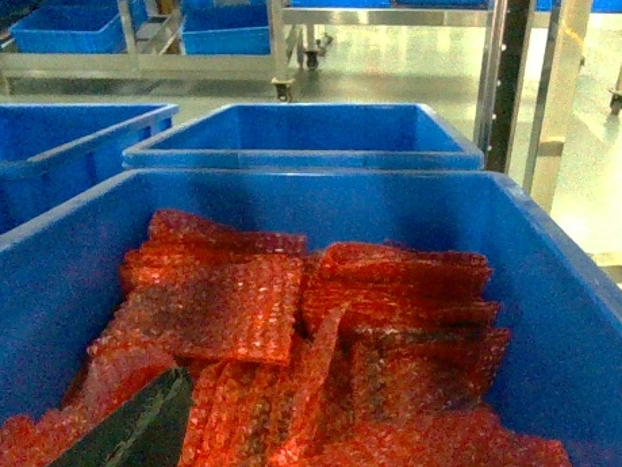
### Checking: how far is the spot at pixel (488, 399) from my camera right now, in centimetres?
About 41.0 centimetres.

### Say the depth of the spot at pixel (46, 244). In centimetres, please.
The camera is 36.7 centimetres from the spot at pixel (46, 244).

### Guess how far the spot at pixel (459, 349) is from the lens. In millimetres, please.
I'd say 393 millimetres.

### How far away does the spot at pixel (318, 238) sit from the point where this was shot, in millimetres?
Its depth is about 517 millimetres.

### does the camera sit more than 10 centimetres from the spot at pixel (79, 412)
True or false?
true

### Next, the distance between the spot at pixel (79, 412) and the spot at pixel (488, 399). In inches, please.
About 11.4 inches.

